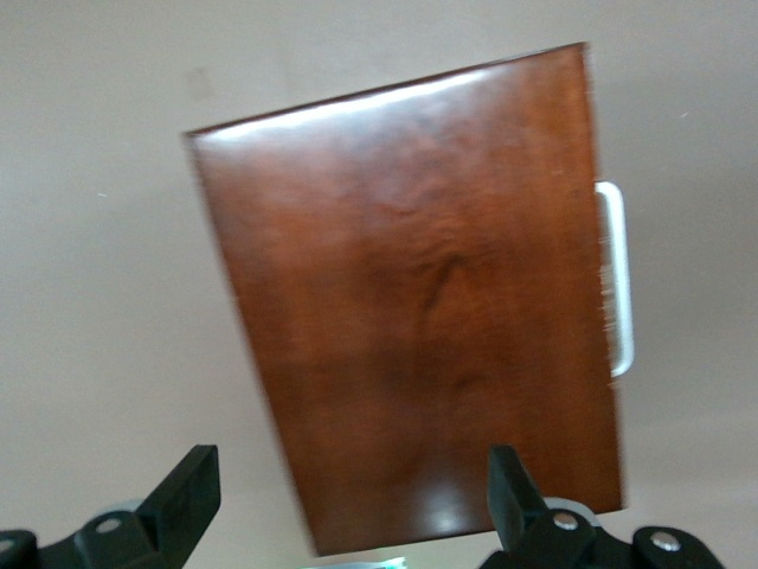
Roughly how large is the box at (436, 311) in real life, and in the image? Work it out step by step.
Actual span: about 34.2 cm
Edge pixels: (385, 87), (486, 530)
Span in the image = sqrt((486 - 385)^2 + (530 - 87)^2) = 454 px
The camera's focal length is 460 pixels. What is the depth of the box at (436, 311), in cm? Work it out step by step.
Distance from the camera = focal length * actual span / span in the image = 460 * 34.2 / 454 = 34.7 cm
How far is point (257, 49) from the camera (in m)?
0.471
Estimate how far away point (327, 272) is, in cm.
31.5
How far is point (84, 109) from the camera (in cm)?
49.1
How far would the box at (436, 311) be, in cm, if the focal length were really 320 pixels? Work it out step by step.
Distance from the camera = focal length * actual span / span in the image = 320 * 34.2 / 454 = 24.1 cm
